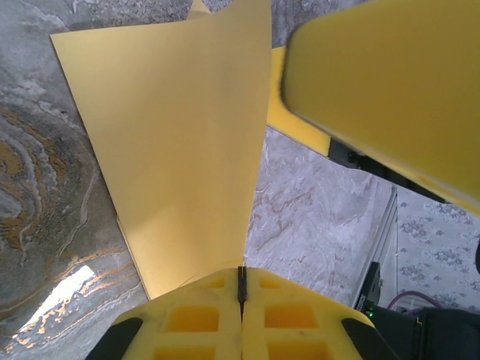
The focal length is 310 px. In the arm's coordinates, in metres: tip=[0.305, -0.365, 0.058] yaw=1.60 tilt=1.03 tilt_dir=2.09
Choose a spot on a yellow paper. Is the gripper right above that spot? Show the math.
Yellow paper: pixel (170, 95)
Going straight down, the gripper lands at: (148, 260)
Offset right in the image ≈ 0.008 m
Offset up in the image ≈ 0.063 m
Image right, in the arm's axes = (cos(yaw), sin(yaw)) = (cos(1.60), sin(1.60)) = (-0.029, 1.000)
Image up, in the arm's axes = (-sin(yaw), cos(yaw)) = (-1.000, -0.029)
Move = offset right × image right + offset up × image up = 0.008 × (-0.029, 1.000) + 0.063 × (-1.000, -0.029) = (-0.063, 0.006) m
New position = tip + move = (0.305, -0.365) + (-0.063, 0.006) = (0.242, -0.359) m
Distance to move = √((-0.063)² + 0.006²) = 0.063 m
Lined up (within 0.02 m)? 0.063 ≥ 0.02, so no
